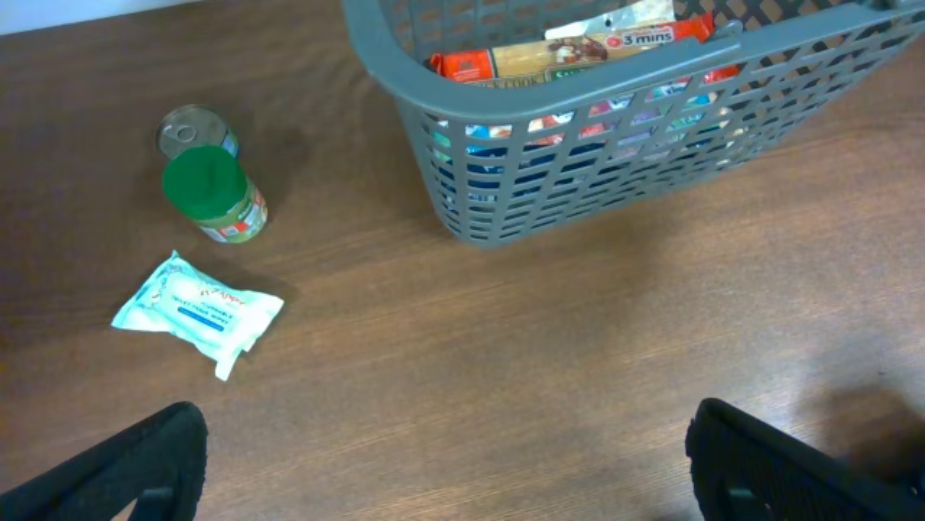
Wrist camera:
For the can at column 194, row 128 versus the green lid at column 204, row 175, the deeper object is the can.
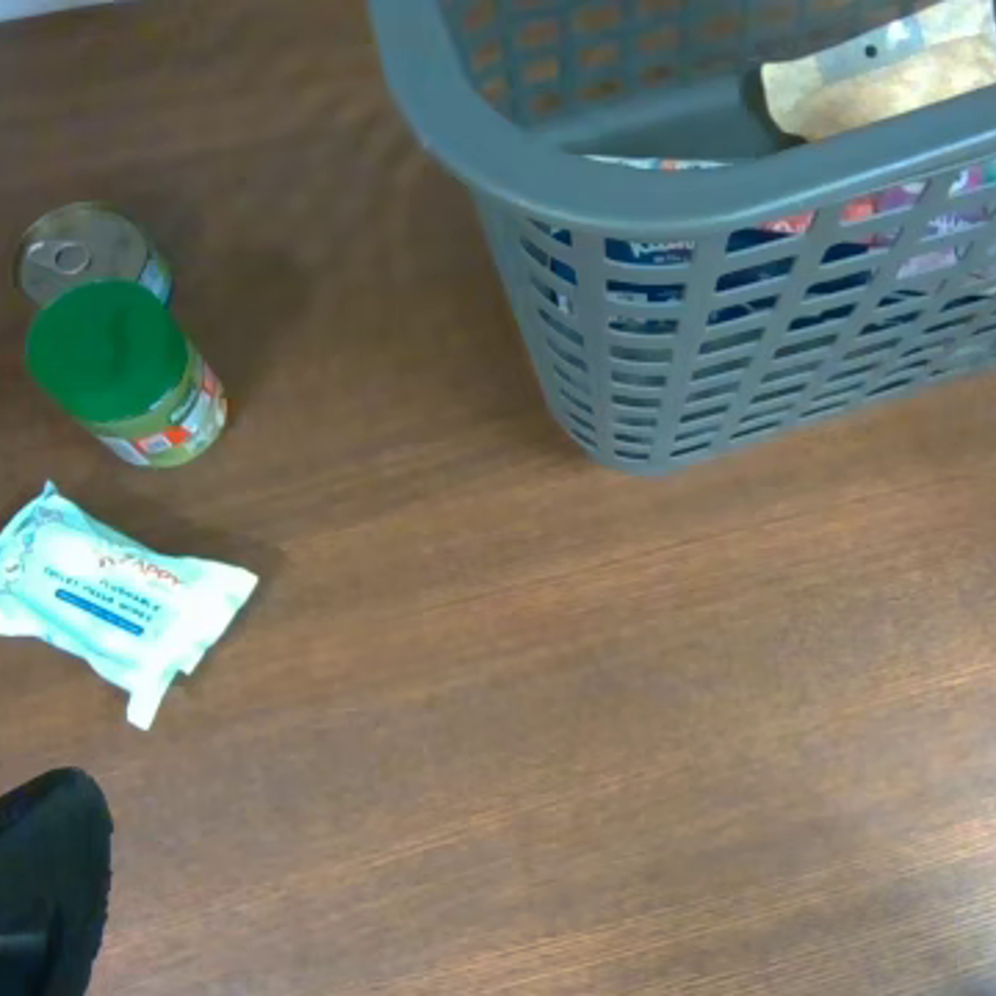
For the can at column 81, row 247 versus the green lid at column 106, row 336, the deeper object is the can.
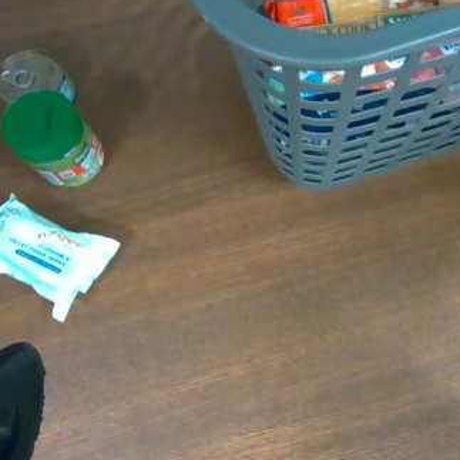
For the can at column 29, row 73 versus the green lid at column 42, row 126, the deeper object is the can.
